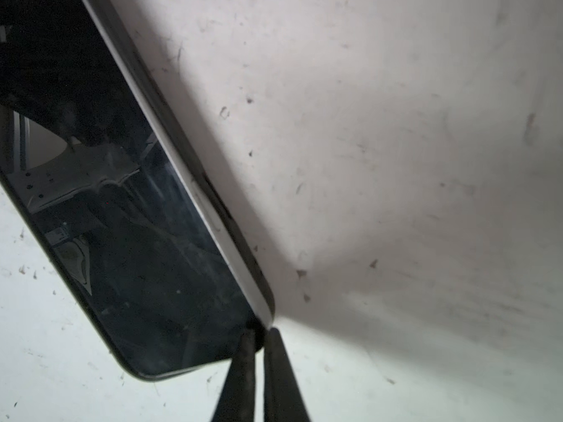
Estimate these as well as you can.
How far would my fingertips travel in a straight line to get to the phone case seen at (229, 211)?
0.042 metres
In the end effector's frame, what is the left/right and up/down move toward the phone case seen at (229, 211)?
0.010 metres left / 0.033 metres up
